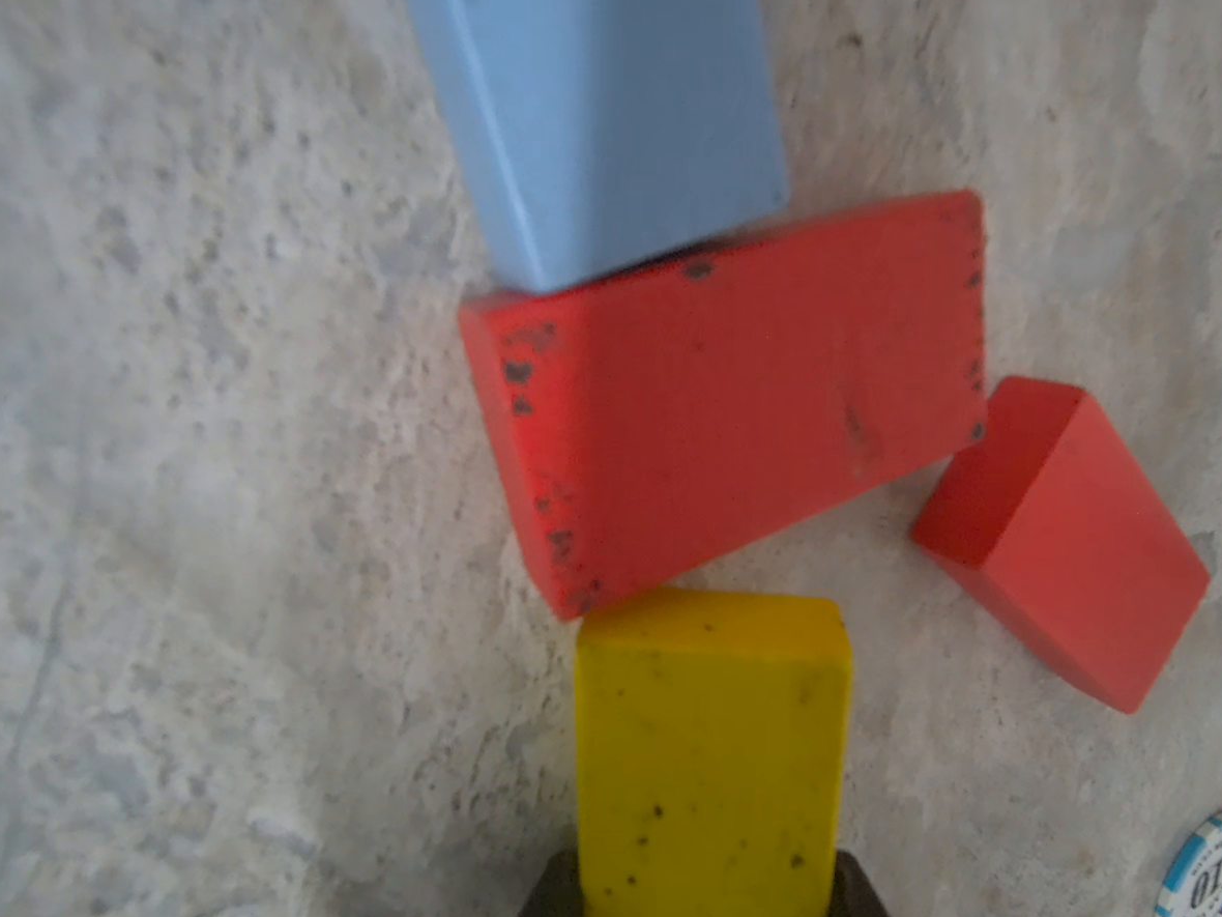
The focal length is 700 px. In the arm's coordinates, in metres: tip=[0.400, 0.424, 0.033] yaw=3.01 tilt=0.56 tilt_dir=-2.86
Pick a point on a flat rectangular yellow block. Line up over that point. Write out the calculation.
Flat rectangular yellow block: at (706, 772)
Spot straight below the gripper: (698, 879)
Offset right in the picture ≈ -0.005 m
Offset up in the picture ≈ 0.025 m
Picture right, in the arm's axes = (cos(yaw), sin(yaw)) = (cos(3.01), sin(3.01)) = (-0.991, 0.131)
Picture up, in the arm's axes = (-sin(yaw), cos(yaw)) = (-0.131, -0.991)
Move = offset right * picture right + offset up * picture up = -0.005 * (-0.991, 0.131) + 0.025 * (-0.131, -0.991) = (0.002, -0.025) m
Target = tip + move = (0.400, 0.424) + (0.002, -0.025) = (0.402, 0.399) m
Length of the move = sqrt(0.002^2 + (-0.025)^2) = 0.025 m
Lined up to begin with (within 0.02 m)? 0.025 >= 0.02, so no
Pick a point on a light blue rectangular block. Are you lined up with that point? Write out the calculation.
Light blue rectangular block: at (588, 43)
Spot straight below the gripper: (698, 879)
Offset right in the picture ≈ -0.016 m
Offset up in the picture ≈ 0.092 m
Picture right, in the arm's axes = (cos(yaw), sin(yaw)) = (cos(3.01), sin(3.01)) = (-0.991, 0.131)
Picture up, in the arm's axes = (-sin(yaw), cos(yaw)) = (-0.131, -0.991)
Move = offset right * picture right + offset up * picture up = -0.016 * (-0.991, 0.131) + 0.092 * (-0.131, -0.991) = (0.004, -0.093) m
Target = tip + move = (0.400, 0.424) + (0.004, -0.093) = (0.404, 0.331) m
Length of the move = sqrt(0.004^2 + (-0.093)^2) = 0.093 m
Lined up (within 0.02 m)? 0.093 >= 0.02, so no
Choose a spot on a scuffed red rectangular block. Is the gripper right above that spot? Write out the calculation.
Scuffed red rectangular block: at (728, 406)
Spot straight below the gripper: (698, 879)
Offset right in the picture ≈ -0.002 m
Offset up in the picture ≈ 0.061 m
Picture right, in the arm's axes = (cos(yaw), sin(yaw)) = (cos(3.01), sin(3.01)) = (-0.991, 0.131)
Picture up, in the arm's axes = (-sin(yaw), cos(yaw)) = (-0.131, -0.991)
Move = offset right * picture right + offset up * picture up = -0.002 * (-0.991, 0.131) + 0.061 * (-0.131, -0.991) = (-0.006, -0.061) m
Target = tip + move = (0.400, 0.424) + (-0.006, -0.061) = (0.394, 0.363) m
Length of the move = sqrt((-0.006)^2 + (-0.061)^2) = 0.061 m
Lined up (within 0.02 m)? 0.061 >= 0.02, so no
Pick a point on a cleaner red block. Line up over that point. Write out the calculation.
Cleaner red block: at (1062, 535)
Spot straight below the gripper: (698, 879)
Offset right in the picture ≈ 0.057 m
Offset up in the picture ≈ 0.040 m
Picture right, in the arm's axes = (cos(yaw), sin(yaw)) = (cos(3.01), sin(3.01)) = (-0.991, 0.131)
Picture up, in the arm's axes = (-sin(yaw), cos(yaw)) = (-0.131, -0.991)
Move = offset right * picture right + offset up * picture up = 0.057 * (-0.991, 0.131) + 0.040 * (-0.131, -0.991) = (-0.062, -0.032) m
Target = tip + move = (0.400, 0.424) + (-0.062, -0.032) = (0.338, 0.392) m
Length of the move = sqrt((-0.062)^2 + (-0.032)^2) = 0.070 m
Lined up to begin with (within 0.02 m)? 0.070 >= 0.02, so no
